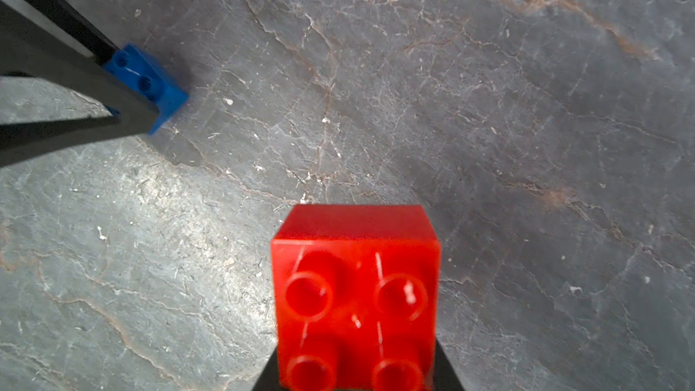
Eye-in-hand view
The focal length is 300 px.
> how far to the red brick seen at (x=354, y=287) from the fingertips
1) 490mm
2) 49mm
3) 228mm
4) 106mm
2
